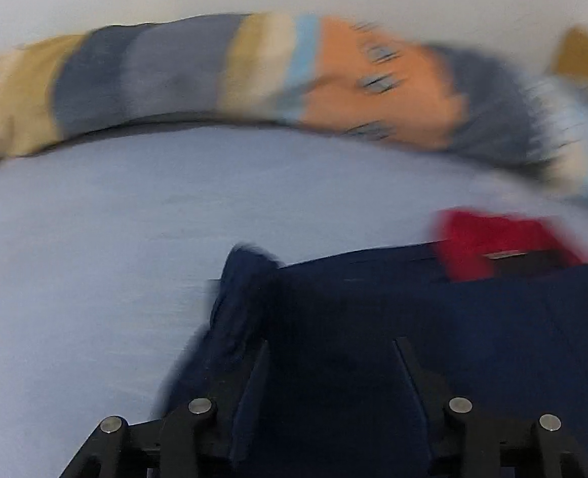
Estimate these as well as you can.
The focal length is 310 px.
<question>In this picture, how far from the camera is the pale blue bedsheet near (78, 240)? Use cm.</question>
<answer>19.8</answer>
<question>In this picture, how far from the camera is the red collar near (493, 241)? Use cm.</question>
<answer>21.1</answer>
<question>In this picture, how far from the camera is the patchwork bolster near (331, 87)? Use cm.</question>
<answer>27.7</answer>
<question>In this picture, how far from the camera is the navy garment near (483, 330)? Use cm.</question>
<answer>14.5</answer>
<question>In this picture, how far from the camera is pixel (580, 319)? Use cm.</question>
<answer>14.4</answer>
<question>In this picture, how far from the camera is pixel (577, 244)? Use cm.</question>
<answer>23.5</answer>
